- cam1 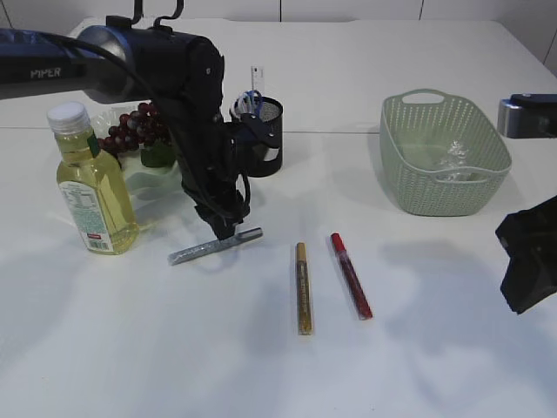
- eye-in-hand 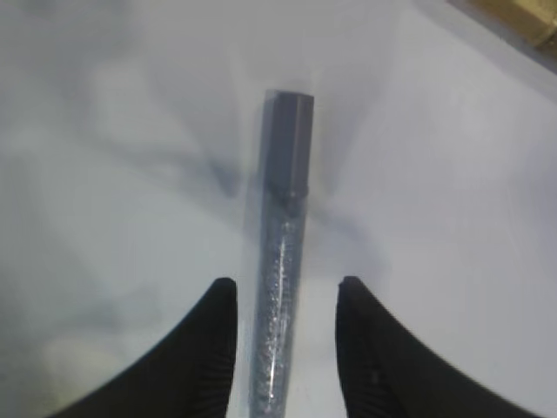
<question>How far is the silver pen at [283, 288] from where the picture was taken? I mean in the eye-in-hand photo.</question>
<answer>Approx. 152 mm.</answer>
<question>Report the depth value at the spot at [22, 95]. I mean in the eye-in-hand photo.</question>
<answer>Approx. 143 mm.</answer>
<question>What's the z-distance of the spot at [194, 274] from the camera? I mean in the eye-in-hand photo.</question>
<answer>Approx. 159 mm.</answer>
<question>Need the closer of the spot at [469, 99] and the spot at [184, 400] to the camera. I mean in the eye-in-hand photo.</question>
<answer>The spot at [184, 400].</answer>
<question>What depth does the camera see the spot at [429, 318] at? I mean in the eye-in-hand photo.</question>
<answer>Approx. 162 mm.</answer>
